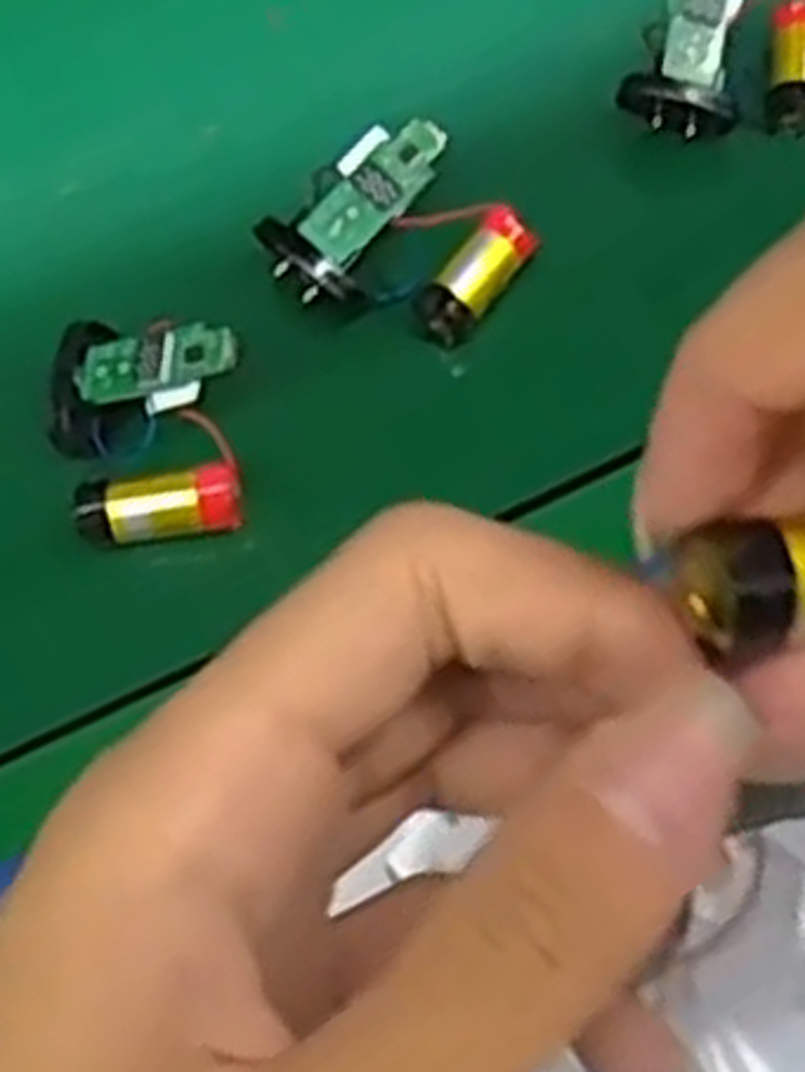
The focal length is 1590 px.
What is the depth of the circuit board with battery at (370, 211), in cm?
41.2
